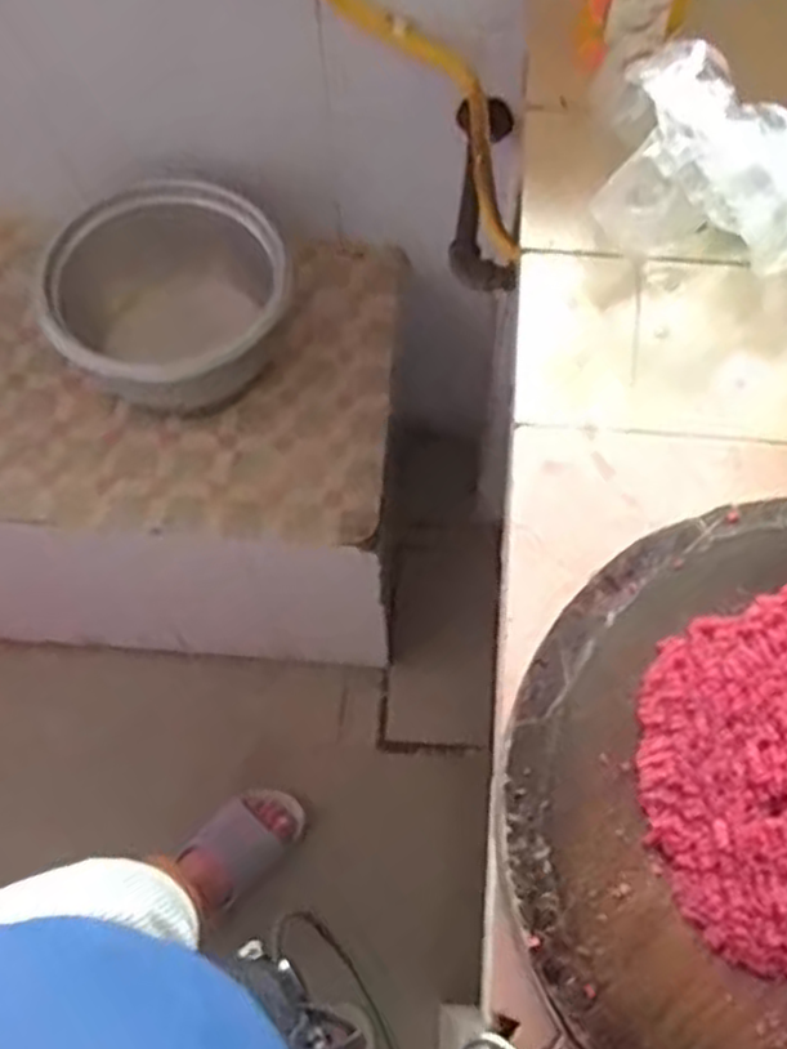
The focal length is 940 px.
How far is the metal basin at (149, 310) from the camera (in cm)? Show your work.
Edge pixels: (35, 295), (291, 295)
Actual size ≈ 28.6 cm
Size in the image = 291 - 35 = 256 px
Distance = focal length · actual size / size in the image = 940 · 28.6 / 256 = 105.0 cm
